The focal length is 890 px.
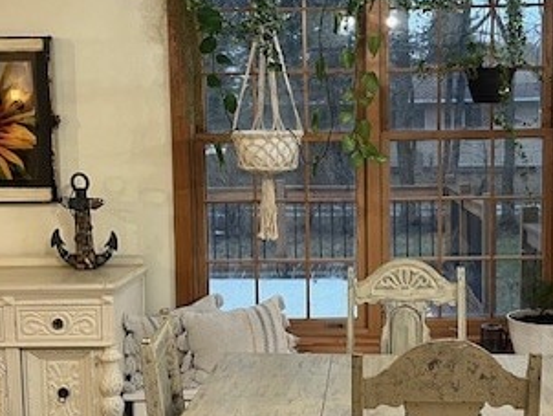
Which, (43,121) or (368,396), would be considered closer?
(368,396)

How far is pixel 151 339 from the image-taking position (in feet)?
8.05

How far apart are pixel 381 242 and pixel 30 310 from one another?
1.54 meters

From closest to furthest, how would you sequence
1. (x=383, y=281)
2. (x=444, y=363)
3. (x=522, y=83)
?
(x=444, y=363) < (x=383, y=281) < (x=522, y=83)

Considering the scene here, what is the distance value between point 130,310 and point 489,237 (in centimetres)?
163

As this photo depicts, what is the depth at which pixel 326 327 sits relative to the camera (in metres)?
4.07

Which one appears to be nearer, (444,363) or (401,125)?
(444,363)

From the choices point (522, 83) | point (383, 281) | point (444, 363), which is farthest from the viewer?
point (522, 83)

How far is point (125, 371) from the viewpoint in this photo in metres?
3.68

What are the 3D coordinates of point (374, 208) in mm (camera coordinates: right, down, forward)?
(445, 0, 4003)

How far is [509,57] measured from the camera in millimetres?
3682

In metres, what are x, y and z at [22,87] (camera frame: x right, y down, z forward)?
(-1.11, -0.53, 3.97)

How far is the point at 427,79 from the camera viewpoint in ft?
13.0

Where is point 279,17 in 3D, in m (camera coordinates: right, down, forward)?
(0.01, -0.79, 3.67)

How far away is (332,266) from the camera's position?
4064 mm

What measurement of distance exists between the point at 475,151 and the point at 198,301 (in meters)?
1.41

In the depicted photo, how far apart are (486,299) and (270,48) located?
4.96 feet

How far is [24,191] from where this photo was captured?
401 centimetres

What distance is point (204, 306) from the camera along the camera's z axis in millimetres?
3862

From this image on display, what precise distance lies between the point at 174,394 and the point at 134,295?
1.23 m

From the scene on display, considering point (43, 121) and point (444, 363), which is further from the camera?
point (43, 121)

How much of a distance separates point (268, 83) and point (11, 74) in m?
1.14

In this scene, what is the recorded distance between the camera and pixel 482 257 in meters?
4.02
